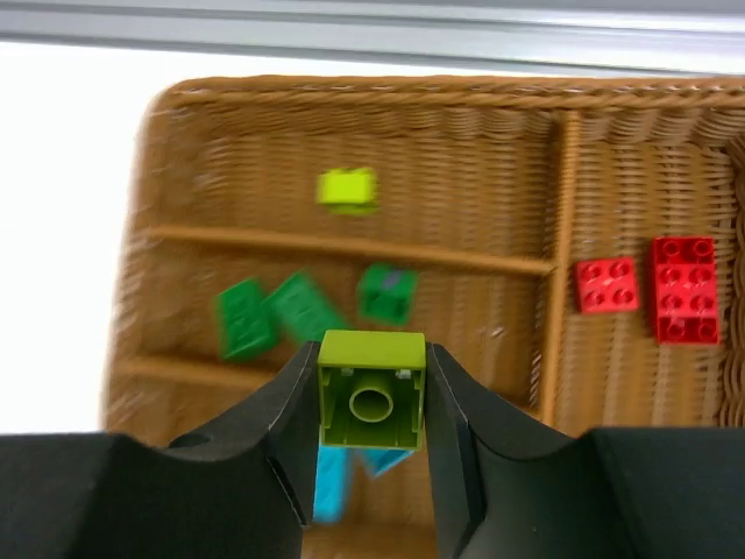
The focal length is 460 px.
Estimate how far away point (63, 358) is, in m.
0.366
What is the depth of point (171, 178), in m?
0.316
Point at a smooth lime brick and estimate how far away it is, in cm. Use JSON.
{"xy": [370, 372], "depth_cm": 13.2}
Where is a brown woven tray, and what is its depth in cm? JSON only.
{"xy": [513, 179], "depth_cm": 30.7}
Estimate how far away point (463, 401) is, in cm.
9.4
